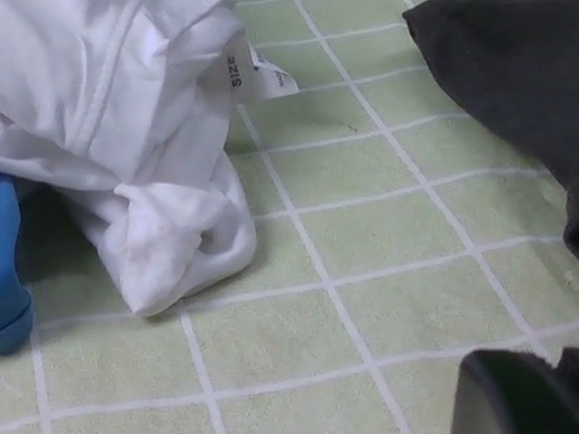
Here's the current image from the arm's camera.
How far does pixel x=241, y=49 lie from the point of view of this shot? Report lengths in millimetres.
422 mm.
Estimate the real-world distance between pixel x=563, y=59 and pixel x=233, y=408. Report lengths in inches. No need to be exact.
8 in.
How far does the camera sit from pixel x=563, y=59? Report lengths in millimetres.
462 mm.
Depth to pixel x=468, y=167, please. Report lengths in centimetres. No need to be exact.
42 cm.
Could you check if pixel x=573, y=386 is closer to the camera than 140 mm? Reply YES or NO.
YES.
